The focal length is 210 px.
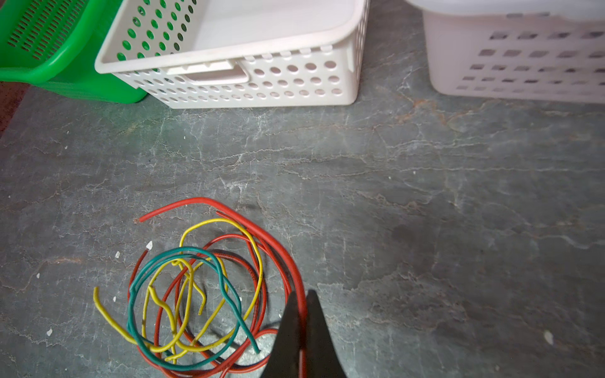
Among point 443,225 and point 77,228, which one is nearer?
point 443,225

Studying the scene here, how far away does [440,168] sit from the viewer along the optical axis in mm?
162

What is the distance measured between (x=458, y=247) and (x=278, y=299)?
0.451 feet

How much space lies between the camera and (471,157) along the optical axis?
0.515 ft

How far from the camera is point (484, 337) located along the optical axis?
12.9 centimetres

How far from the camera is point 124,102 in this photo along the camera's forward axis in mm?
299

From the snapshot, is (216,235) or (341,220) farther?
(216,235)

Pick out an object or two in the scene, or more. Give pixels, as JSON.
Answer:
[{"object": "red cable", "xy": [278, 249]}]

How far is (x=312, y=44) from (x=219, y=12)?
25.7cm

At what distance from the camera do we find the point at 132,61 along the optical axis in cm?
18.6

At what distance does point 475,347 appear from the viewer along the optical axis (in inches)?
5.10

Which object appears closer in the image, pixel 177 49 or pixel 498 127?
pixel 498 127

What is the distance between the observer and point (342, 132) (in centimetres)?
19.5

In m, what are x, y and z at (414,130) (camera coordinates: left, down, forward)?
(-0.096, -0.042, 0.175)

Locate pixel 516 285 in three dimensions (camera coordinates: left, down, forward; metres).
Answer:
(-0.135, 0.058, 0.131)

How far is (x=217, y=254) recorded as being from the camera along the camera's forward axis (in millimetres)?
196

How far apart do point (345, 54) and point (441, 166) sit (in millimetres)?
105

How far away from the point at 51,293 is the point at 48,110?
335mm
